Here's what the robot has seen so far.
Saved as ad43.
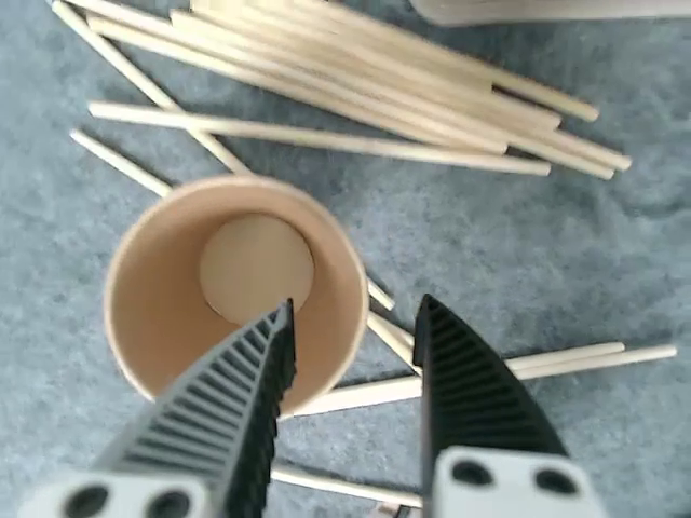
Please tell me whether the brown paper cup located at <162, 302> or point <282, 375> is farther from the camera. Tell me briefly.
the brown paper cup located at <162, 302>
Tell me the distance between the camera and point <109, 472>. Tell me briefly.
Looks like 7.6 cm.
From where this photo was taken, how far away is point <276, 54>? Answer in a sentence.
The depth is 20.2 cm.
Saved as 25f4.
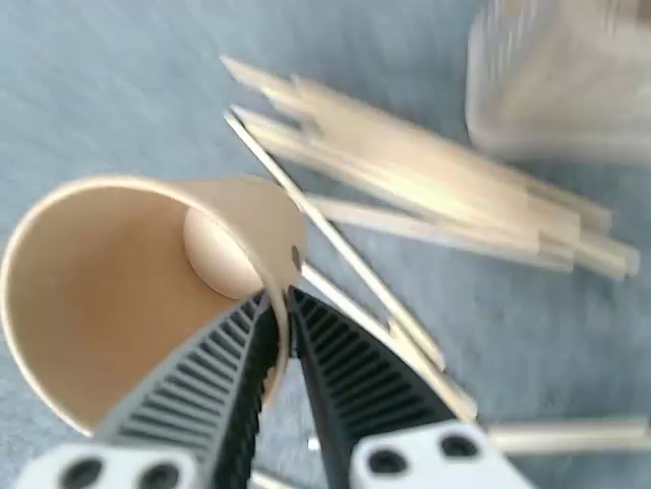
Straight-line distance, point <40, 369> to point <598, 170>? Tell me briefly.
~28.4 cm
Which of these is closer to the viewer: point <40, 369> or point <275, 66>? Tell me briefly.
point <40, 369>
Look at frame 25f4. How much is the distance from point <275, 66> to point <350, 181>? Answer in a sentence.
That's roughly 8.8 cm.
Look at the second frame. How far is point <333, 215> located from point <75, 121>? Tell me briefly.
Looks like 19.1 cm.
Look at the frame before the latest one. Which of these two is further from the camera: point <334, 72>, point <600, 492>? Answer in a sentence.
My answer is point <600, 492>.
